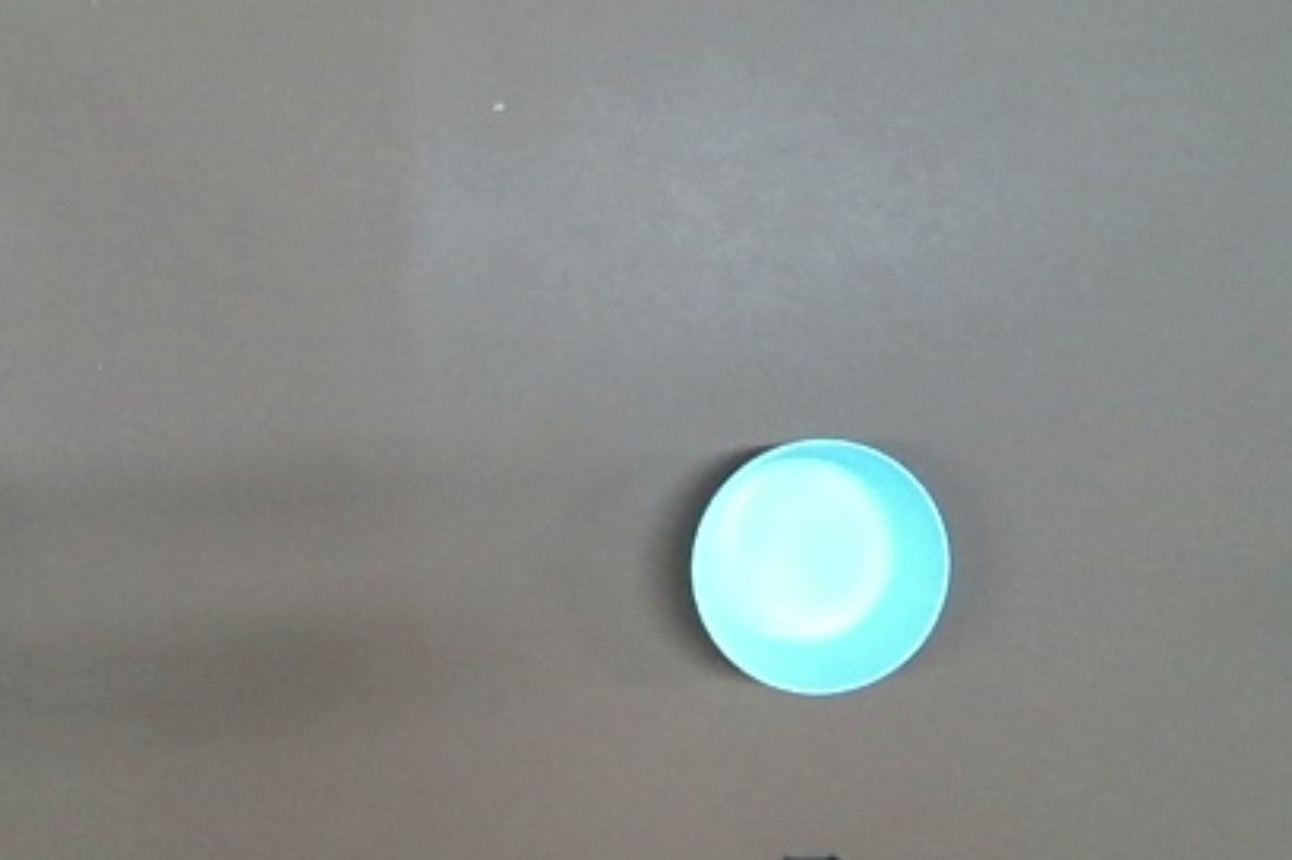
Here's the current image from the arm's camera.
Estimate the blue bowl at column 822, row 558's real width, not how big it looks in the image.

approximately 11.9 cm

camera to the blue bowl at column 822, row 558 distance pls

approximately 59.8 cm

